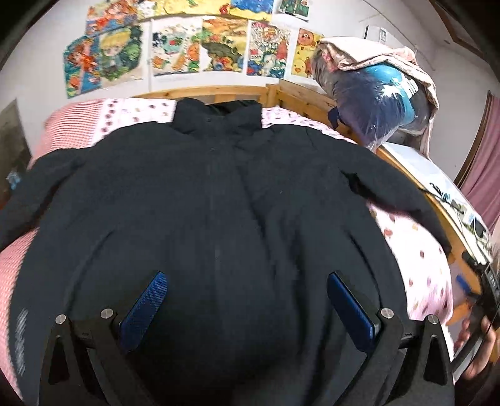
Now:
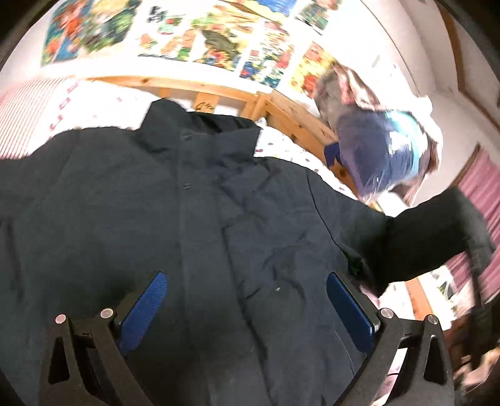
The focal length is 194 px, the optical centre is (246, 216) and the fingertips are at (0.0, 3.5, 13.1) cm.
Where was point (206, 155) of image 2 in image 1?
[224, 129]
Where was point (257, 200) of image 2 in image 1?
[265, 148]
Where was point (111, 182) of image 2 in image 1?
[153, 159]
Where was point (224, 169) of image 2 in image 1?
[239, 136]
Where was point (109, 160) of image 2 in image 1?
[151, 143]
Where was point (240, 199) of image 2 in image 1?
[252, 151]
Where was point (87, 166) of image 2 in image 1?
[135, 149]
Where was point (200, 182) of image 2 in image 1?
[220, 146]
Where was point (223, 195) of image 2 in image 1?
[240, 150]
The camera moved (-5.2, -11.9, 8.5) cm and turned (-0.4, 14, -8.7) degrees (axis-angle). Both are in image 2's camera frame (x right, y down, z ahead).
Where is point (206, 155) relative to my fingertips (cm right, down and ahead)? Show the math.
In image 1: (224, 129)
Lens distortion: too large to triangulate
Depth by eye: about 31.5 cm
Right of the camera: about -7.0 cm
Down from the camera: about -10.4 cm
From the fingertips = (right, down, depth) - fingertips = (-7.0, -10.4, 31.5) - (0.0, 3.5, 13.1) = (-7.0, -13.9, 18.4) cm
Between the fingers? no
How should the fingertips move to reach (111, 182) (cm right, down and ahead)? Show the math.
In image 1: (153, 159)
Lens distortion: too large to triangulate
Depth by eye: about 19.1 cm
Right of the camera: about -16.6 cm
Down from the camera: about -4.1 cm
From the fingertips = (right, down, depth) - fingertips = (-16.6, -4.1, 19.1) - (0.0, 3.5, 13.1) = (-16.6, -7.6, 6.0) cm
Between the fingers? no
